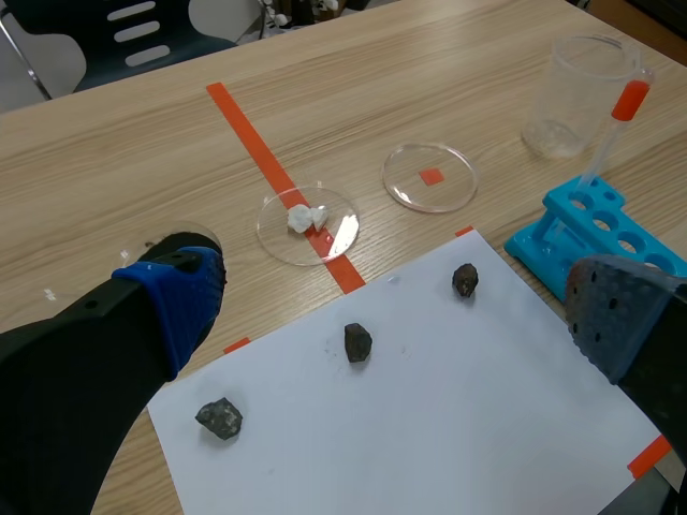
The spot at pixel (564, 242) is 2.2 centimetres above the table.
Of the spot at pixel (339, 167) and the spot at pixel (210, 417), the spot at pixel (210, 417) is higher.
